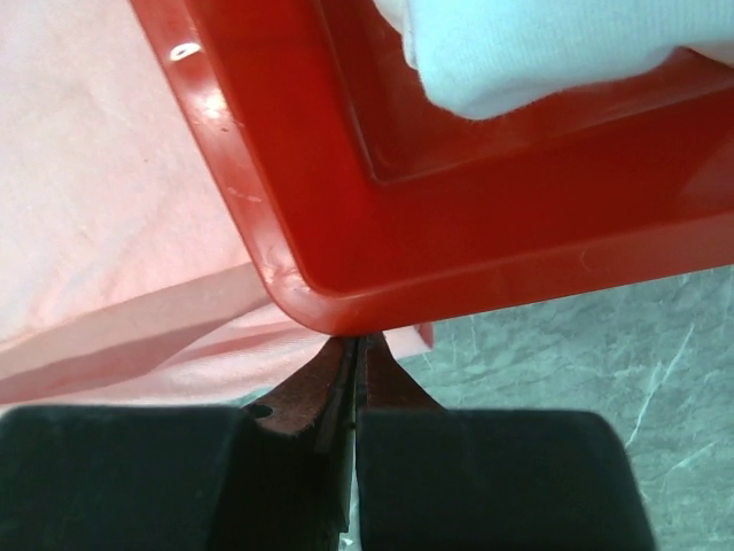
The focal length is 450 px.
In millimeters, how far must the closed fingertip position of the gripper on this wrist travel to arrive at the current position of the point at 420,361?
78

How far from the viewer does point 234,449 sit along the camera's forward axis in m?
0.033

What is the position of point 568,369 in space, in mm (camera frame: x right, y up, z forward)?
(89, -44, 208)

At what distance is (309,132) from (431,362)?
0.426 feet

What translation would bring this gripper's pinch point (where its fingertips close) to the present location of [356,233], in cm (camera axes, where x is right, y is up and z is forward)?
(-0.1, 3.1, -0.9)

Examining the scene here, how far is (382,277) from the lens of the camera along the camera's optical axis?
115 mm

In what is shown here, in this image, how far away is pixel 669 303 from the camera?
0.185 metres

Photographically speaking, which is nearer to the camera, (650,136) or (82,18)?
(650,136)

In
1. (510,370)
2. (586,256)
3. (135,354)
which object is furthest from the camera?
(135,354)

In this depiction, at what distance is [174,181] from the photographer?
0.193 metres

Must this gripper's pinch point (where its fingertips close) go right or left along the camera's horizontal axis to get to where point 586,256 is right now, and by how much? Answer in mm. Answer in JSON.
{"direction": "right", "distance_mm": 52}

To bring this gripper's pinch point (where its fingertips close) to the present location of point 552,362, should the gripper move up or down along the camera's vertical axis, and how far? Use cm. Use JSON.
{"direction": "down", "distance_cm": 2.2}

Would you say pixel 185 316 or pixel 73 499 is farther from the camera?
pixel 185 316

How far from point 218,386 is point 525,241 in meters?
0.190

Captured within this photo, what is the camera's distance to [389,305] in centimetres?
11.2

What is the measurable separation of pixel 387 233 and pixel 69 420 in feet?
0.363

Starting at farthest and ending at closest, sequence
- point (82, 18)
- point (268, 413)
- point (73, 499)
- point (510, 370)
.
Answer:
point (510, 370) > point (82, 18) > point (268, 413) > point (73, 499)

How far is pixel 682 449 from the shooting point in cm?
22.0

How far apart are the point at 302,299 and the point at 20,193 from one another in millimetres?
179

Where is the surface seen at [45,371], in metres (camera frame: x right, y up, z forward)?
(-0.185, -0.055, 0.250)

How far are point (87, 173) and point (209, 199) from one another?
57 mm

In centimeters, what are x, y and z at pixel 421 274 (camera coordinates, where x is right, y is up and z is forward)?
(1.1, 0.0, 10.9)

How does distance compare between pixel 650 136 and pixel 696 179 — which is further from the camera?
pixel 650 136

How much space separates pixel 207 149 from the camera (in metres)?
0.101

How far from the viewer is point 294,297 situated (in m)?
0.115

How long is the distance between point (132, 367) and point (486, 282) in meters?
0.213

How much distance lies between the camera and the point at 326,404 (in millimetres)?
79
